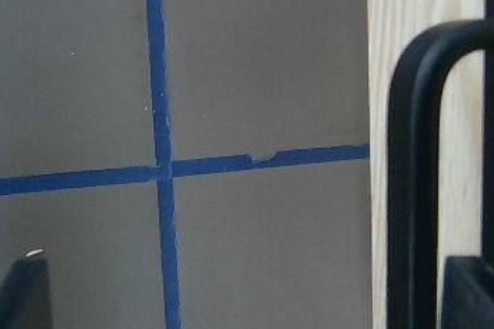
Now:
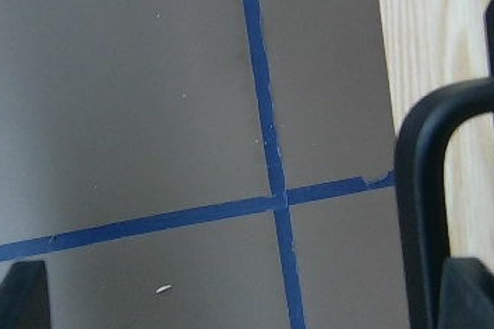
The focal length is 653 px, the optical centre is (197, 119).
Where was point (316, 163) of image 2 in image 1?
[204, 137]
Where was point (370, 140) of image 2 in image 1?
[261, 118]
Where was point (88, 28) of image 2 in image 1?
out of view
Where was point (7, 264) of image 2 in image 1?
out of view
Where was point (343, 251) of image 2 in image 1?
[225, 228]
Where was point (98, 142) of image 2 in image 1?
out of view
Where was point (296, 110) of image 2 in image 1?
[189, 81]
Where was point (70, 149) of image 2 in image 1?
out of view
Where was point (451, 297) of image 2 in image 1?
on the gripper
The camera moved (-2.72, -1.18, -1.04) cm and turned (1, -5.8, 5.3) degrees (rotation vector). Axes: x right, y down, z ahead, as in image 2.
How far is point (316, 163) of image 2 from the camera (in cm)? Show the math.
Same point in image 1: (204, 137)
Lens distortion: small
With the camera's turn undone = (204, 137) rotated by (-1, 5.8, -5.3) degrees = (273, 145)
Parallax in x = 273 - 316 = -43 px
Pixels from centre = 273 - 197 = 76 px
Depth = (focal length × move right - pixels from centre × move ahead) / parallax = (653 × (-2.72) - 76 × (-1.04)) / (-43) = (-1776.16 - (-79.04)) / (-43) = -1697.12 / (-43) = 39.5 cm
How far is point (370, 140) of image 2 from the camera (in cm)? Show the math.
Same point in image 1: (261, 118)
Lens distortion: small
With the camera's turn undone = (261, 118) rotated by (-1, 5.8, -5.3) degrees = (329, 120)
Parallax in x = 329 - 370 = -41 px
Pixels from centre = 329 - 197 = 132 px
Depth = (focal length × move right - pixels from centre × move ahead) / parallax = (653 × (-2.72) - 132 × (-1.04)) / (-41) = (-1776.16 - (-137.28)) / (-41) = -1638.88 / (-41) = 40.0 cm
